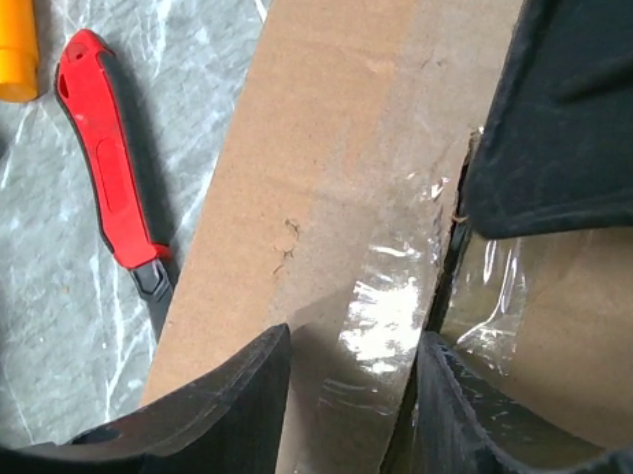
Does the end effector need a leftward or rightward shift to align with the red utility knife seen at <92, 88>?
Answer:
left
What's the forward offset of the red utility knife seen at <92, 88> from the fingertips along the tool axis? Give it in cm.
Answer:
18.2 centimetres
